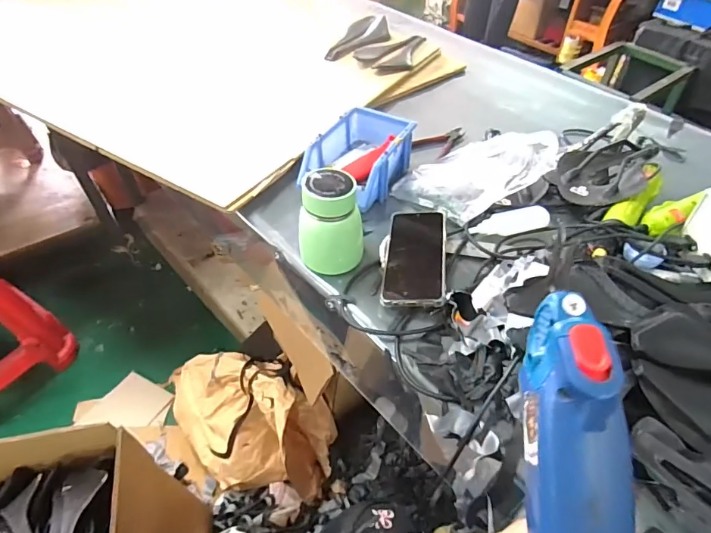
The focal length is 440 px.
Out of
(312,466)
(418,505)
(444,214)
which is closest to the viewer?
(444,214)

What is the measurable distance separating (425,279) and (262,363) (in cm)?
66.2

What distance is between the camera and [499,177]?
60.4cm

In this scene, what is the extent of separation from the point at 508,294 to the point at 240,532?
3.014 feet

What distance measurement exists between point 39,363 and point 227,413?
714 mm

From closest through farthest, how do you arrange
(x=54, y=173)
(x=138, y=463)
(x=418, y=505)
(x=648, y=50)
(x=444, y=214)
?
(x=444, y=214), (x=138, y=463), (x=418, y=505), (x=54, y=173), (x=648, y=50)

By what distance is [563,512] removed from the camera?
0.585 ft

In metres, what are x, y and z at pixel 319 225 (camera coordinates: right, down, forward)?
(-0.043, -0.051, 0.537)

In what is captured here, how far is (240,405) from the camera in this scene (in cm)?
107.7

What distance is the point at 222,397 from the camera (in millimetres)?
1108

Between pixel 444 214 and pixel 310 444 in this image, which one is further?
pixel 310 444

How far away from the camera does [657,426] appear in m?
0.40

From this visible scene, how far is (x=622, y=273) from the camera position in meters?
0.50

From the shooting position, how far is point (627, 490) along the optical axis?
0.18 meters

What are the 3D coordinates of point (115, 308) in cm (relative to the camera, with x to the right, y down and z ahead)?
(-89.0, 15.6, 167.1)

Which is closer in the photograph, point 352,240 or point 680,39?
point 352,240

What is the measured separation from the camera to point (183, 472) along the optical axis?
1208 mm

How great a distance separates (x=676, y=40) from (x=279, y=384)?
101.11 inches

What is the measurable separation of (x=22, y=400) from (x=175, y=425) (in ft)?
1.55

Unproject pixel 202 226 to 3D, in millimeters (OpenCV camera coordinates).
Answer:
(-559, -147, 1635)

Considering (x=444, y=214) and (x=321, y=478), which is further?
(x=321, y=478)

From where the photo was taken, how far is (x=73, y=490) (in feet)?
2.27

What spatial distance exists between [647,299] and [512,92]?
64.8 centimetres
